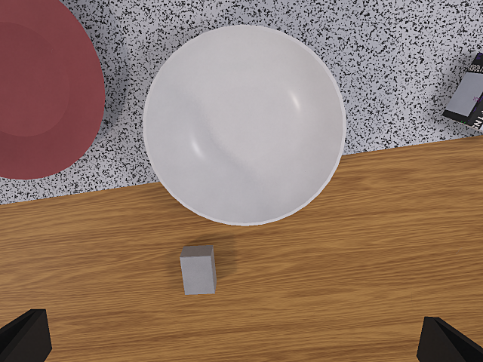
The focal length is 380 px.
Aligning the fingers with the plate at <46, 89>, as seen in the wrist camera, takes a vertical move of 3 cm up.
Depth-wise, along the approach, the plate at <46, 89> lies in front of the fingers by 31 cm.
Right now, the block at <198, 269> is 34 cm from the gripper tips.
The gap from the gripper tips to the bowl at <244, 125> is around 31 cm.
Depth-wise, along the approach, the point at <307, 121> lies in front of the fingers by 30 cm.
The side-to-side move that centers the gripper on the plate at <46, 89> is 19 cm to the left.
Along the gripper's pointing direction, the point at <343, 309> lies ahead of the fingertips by 31 cm.
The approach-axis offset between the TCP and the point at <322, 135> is 28 cm.
